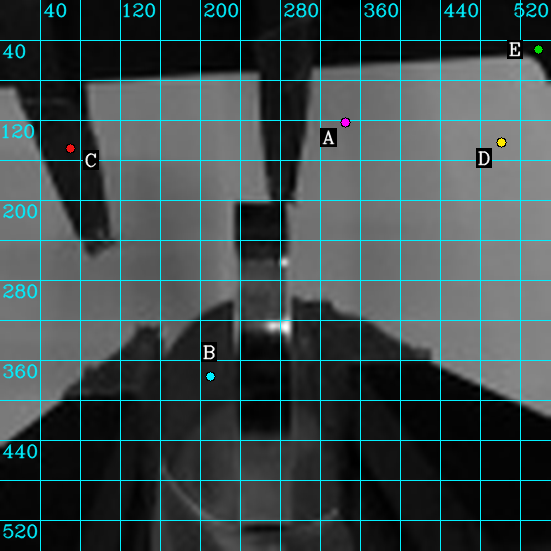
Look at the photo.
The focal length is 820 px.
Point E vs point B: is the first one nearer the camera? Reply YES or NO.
NO
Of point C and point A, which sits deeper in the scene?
Point A
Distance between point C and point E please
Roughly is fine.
232 millimeters
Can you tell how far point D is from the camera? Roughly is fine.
315 millimeters
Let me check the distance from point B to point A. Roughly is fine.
130 millimeters
